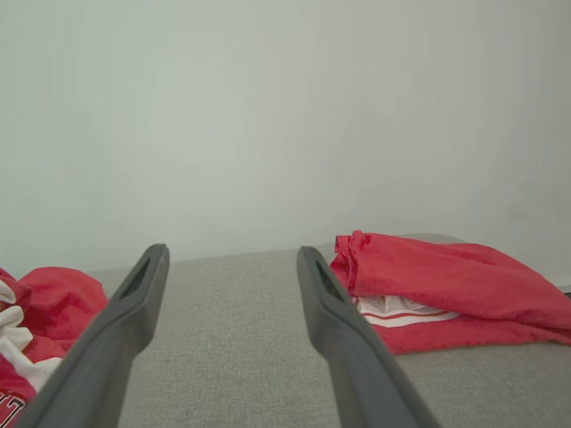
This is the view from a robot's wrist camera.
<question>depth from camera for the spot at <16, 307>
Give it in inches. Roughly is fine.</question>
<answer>9 in</answer>
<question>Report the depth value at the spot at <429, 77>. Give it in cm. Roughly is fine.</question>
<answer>65 cm</answer>
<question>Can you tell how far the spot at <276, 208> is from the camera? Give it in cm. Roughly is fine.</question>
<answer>68 cm</answer>
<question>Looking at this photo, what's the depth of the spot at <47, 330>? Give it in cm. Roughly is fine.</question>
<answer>26 cm</answer>
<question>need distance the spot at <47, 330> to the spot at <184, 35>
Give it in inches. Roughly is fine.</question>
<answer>21 in</answer>
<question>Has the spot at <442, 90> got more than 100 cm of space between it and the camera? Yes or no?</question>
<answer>no</answer>
